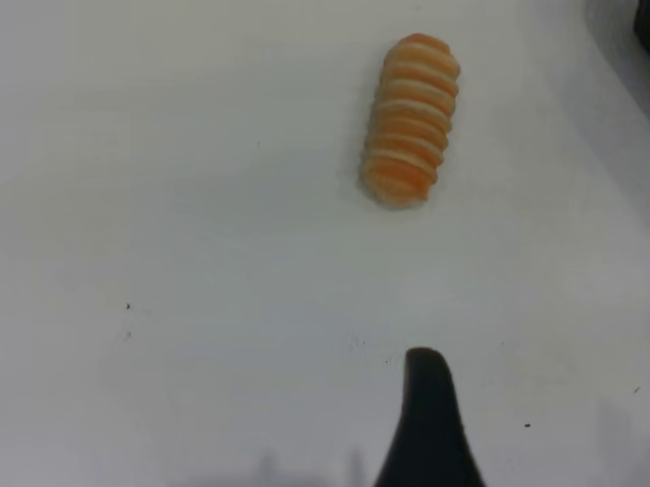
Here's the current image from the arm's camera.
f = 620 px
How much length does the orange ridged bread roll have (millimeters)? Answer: 144
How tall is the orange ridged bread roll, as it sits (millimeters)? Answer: 40
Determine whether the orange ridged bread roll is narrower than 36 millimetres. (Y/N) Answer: N
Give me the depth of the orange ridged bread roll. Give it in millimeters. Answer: 482
